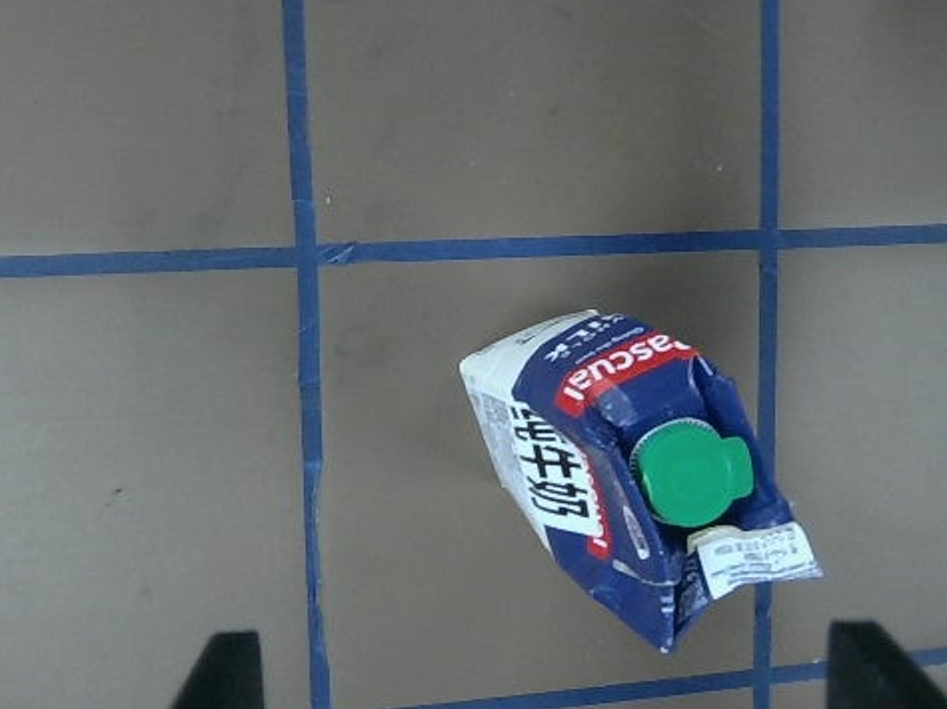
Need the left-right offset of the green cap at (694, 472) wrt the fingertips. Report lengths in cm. It comes to 5.7 centimeters to the right.
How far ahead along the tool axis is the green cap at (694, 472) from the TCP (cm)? Approx. 12.9 centimeters.
